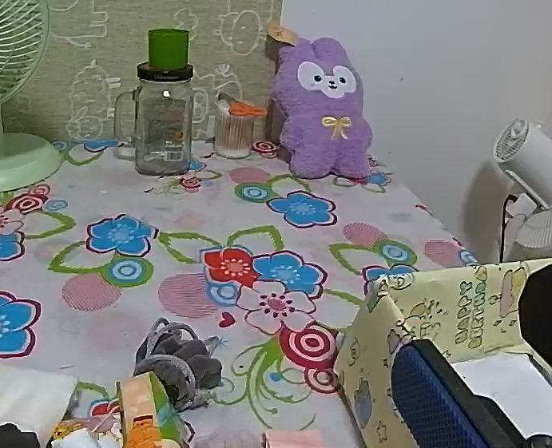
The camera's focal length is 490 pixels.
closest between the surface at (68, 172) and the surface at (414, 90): the surface at (68, 172)
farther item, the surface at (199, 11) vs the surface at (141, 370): the surface at (199, 11)
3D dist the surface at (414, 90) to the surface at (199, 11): 40.0cm
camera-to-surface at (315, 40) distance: 74.7cm
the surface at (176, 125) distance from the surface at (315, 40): 28.9cm
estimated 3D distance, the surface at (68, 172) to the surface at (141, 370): 40.4cm
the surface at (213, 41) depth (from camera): 70.9cm
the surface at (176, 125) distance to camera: 61.2cm
